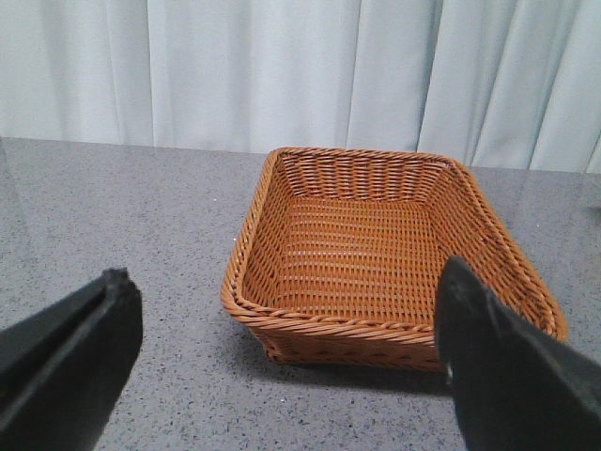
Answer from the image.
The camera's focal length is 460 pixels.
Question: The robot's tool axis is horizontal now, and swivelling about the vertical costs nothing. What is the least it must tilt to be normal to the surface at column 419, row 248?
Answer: 89 degrees

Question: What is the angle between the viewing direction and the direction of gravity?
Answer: 61 degrees

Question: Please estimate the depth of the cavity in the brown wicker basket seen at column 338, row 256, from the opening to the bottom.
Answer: 6 cm

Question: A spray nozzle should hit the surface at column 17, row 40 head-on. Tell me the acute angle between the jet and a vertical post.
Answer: 89 degrees

